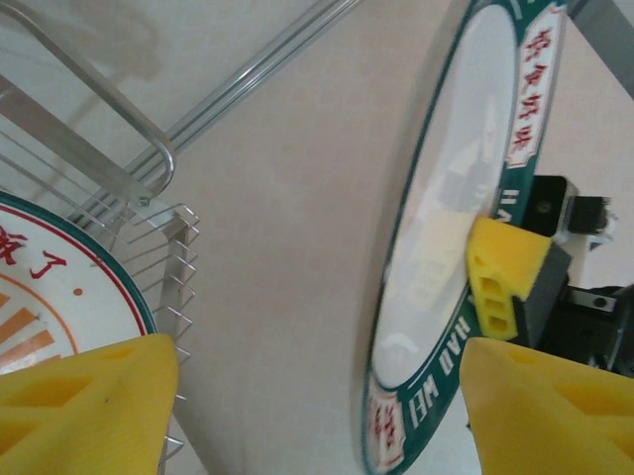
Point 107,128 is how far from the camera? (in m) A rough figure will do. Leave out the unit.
0.61

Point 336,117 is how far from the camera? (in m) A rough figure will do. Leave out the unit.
0.68

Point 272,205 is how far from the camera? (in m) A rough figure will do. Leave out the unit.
0.72

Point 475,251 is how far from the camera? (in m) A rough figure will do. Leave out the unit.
0.18

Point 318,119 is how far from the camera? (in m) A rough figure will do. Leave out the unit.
0.69

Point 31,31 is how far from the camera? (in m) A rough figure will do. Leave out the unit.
0.30

